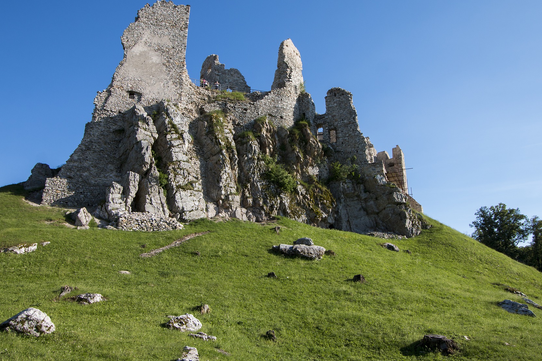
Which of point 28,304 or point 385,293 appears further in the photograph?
point 385,293

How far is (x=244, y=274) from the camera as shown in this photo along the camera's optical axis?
21.4 meters

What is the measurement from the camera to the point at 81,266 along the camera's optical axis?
19.9 meters

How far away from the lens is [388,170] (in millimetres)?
46589

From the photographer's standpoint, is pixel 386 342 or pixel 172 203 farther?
pixel 172 203

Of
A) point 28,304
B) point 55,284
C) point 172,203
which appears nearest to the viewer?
point 28,304

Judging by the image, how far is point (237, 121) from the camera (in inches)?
1570

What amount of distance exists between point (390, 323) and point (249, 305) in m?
6.08

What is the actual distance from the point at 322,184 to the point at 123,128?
1935 cm

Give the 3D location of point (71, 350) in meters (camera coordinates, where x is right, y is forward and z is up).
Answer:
(-5.51, 10.96, -4.69)

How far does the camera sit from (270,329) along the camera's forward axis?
1570 centimetres

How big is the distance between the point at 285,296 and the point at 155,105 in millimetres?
24176

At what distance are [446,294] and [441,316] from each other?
3.92m

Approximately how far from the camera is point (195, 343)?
13168 millimetres

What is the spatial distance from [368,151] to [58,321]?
3628 centimetres

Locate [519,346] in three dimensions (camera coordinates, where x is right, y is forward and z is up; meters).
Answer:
(9.40, 15.03, -6.27)

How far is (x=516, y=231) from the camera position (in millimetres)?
46714

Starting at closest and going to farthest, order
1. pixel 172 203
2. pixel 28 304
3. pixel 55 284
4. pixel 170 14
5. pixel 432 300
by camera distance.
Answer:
pixel 28 304
pixel 55 284
pixel 432 300
pixel 172 203
pixel 170 14

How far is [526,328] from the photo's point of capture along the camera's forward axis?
57.4 feet

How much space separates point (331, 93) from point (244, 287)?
31783 millimetres

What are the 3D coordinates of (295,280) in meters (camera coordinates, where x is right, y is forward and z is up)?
(1.27, 20.96, -5.29)

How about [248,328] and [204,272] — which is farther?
[204,272]

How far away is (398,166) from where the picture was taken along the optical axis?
45.9 meters
